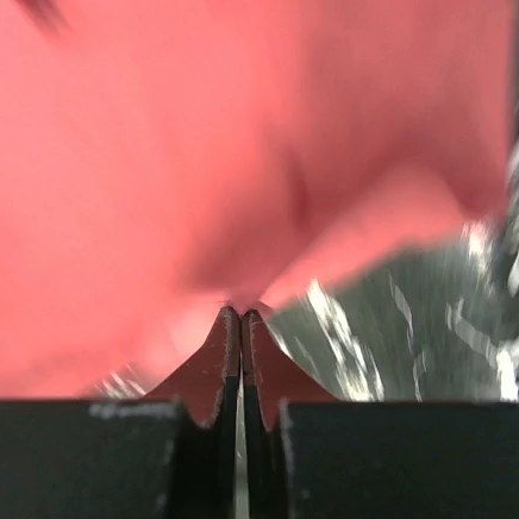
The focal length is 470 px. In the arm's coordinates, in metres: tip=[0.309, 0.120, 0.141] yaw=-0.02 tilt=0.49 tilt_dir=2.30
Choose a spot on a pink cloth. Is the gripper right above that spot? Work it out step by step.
Pink cloth: at (224, 135)
Spot straight below the gripper: (330, 174)
Offset right in the image: about -0.064 m
Offset up in the image: about 0.018 m
Image right, in the arm's axes = (cos(yaw), sin(yaw)) = (cos(-0.02), sin(-0.02)) = (1.000, -0.020)
Image up, in the arm's axes = (-sin(yaw), cos(yaw)) = (0.020, 1.000)
Move = offset right * image right + offset up * image up = -0.064 * (1.000, -0.020) + 0.018 * (0.020, 1.000) = (-0.064, 0.019) m
Target = tip + move = (0.309, 0.120) + (-0.064, 0.019) = (0.245, 0.139) m
Length of the move = sqrt((-0.064)^2 + 0.019^2) = 0.067 m
Lined up (within 0.02 m)? 0.067 >= 0.02, so no
